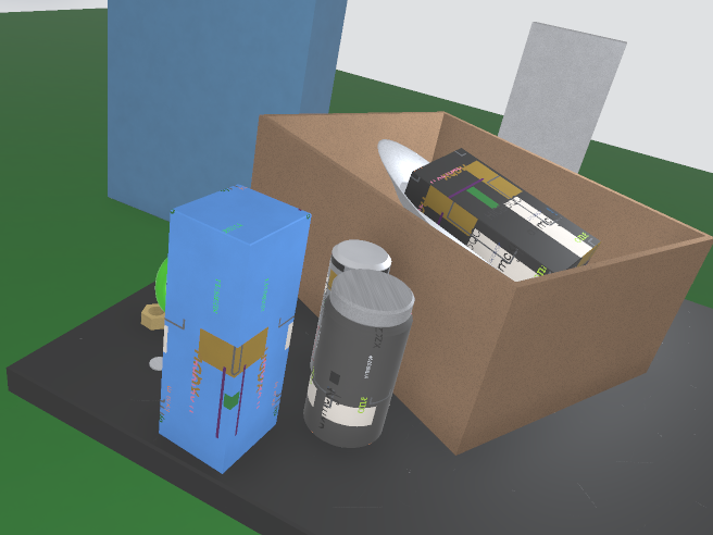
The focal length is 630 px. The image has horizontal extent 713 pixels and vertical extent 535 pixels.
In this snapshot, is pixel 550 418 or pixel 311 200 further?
pixel 311 200

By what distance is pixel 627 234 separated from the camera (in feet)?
2.327

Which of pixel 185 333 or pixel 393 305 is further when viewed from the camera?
pixel 393 305

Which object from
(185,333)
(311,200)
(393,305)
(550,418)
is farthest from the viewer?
(311,200)

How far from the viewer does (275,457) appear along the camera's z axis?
50.4cm

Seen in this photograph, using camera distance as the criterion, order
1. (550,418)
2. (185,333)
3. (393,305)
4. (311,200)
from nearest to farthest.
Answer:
(185,333), (393,305), (550,418), (311,200)

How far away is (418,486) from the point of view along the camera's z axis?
0.508 metres

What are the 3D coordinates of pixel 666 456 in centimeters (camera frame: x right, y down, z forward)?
(28.8, 17.5, 60.3)

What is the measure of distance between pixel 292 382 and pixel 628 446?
1.050 feet

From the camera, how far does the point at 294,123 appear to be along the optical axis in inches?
29.84

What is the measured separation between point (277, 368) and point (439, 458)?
163 mm

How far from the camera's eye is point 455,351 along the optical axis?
528 millimetres

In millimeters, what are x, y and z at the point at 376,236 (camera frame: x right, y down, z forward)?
(18, -29, 590)

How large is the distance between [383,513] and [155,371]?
0.781 feet

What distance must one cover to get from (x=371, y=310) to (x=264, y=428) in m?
0.145

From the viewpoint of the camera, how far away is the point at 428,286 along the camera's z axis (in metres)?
0.543

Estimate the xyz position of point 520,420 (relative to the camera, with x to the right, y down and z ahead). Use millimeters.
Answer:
(150, 140, 589)

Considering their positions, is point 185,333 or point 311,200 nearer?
point 185,333

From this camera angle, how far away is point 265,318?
1.448 ft

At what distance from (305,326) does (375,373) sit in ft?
0.653

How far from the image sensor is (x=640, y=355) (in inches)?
26.99

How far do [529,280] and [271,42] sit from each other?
166.0 cm

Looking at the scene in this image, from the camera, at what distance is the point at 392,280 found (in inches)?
19.97
